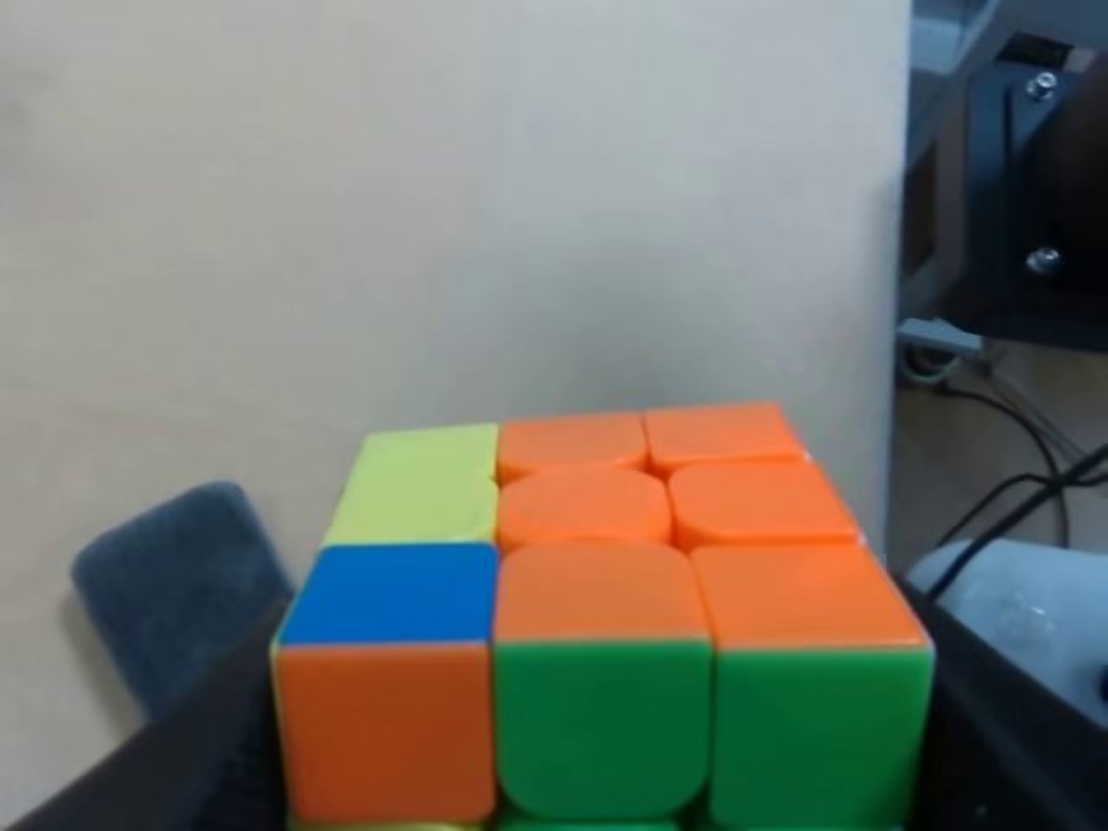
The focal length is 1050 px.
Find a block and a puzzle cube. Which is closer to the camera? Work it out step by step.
Block: pixel (601, 644), depth ≈ 8.5 cm
Puzzle cube: pixel (601, 440), depth ≈ 12.3 cm
Comparison: 8.5 < 12.3
Answer: block
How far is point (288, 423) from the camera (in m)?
0.358
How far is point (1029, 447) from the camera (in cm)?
114.7
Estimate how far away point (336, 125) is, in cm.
39.7
